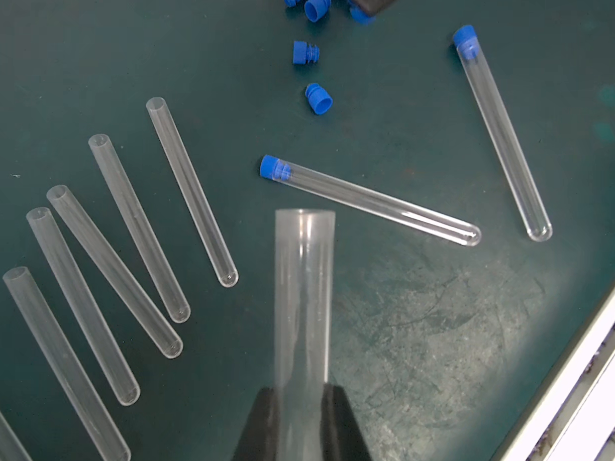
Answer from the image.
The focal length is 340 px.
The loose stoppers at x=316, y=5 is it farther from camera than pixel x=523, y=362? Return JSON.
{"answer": true}

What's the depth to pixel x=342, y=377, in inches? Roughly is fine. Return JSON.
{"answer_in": 9}

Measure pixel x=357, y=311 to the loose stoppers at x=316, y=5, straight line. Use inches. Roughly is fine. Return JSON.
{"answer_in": 9}

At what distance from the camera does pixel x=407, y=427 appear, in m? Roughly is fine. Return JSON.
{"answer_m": 0.22}

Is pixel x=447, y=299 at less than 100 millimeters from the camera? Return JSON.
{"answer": false}

